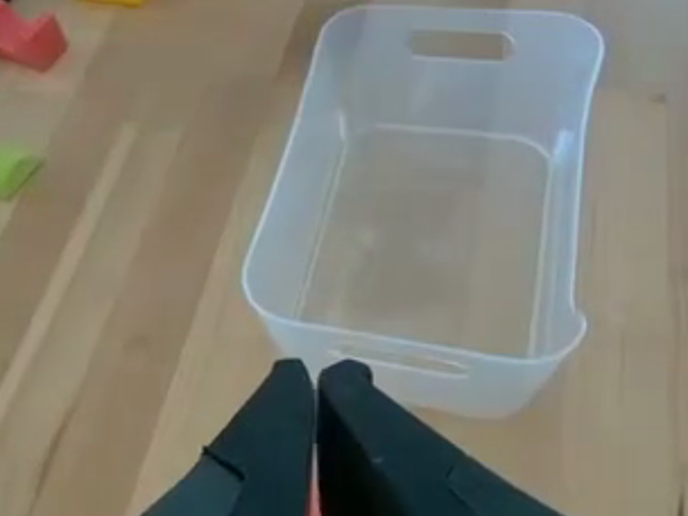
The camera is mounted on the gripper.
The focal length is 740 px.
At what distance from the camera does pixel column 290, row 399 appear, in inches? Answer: approx. 3.6 in
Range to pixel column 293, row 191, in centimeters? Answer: approx. 37.6 cm
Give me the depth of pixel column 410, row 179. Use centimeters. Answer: approx. 44.2 cm
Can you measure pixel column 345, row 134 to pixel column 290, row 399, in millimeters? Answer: approx. 382 mm
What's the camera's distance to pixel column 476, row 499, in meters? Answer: approx. 0.069 m
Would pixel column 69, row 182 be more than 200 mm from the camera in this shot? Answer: yes
